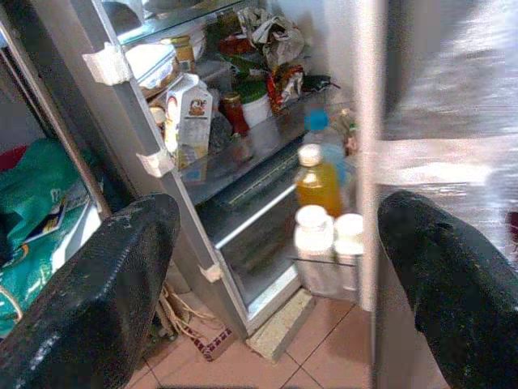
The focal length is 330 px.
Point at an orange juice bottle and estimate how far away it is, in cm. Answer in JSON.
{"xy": [317, 178], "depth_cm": 49.4}
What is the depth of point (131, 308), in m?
0.068
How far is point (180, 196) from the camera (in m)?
0.530
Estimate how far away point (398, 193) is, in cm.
10.0
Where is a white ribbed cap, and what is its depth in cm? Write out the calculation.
Pixel: (310, 157)
Edge pixels: (298, 155), (320, 155)
Apparent span = 320 − 298 = 22 px
Physical span ≈ 3.2 cm
Distance = focal length × physical span / apparent span = 330 × 3.2 / 22 = 48.0 cm
